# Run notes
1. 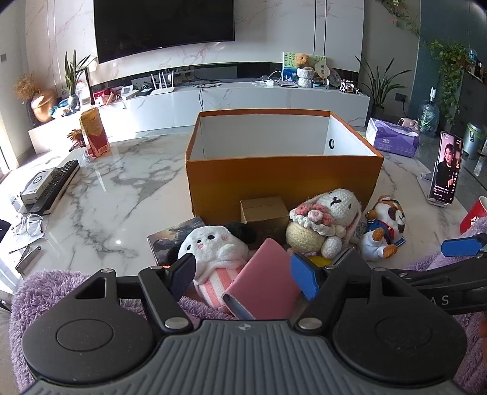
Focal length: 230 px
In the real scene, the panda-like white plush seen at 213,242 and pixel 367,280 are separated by 7.0 in, point to point.
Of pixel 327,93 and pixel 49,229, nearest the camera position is pixel 49,229.
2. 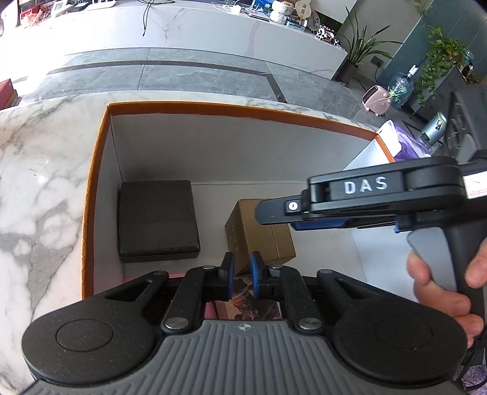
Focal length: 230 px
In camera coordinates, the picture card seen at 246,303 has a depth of 7.5 in.
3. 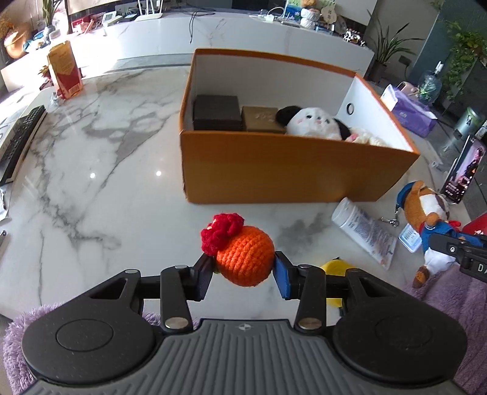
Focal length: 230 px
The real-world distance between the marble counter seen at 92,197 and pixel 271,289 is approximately 10.4 in.
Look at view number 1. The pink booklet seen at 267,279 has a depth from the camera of 8.4 in.
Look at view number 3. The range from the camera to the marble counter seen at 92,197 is 10.4 in.
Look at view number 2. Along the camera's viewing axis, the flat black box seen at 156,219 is 7.6 in out.
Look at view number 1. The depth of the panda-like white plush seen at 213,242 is 9.4 in.
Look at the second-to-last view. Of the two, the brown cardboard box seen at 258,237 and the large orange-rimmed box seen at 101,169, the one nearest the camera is the large orange-rimmed box.
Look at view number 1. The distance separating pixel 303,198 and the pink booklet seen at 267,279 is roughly 6.3 in.
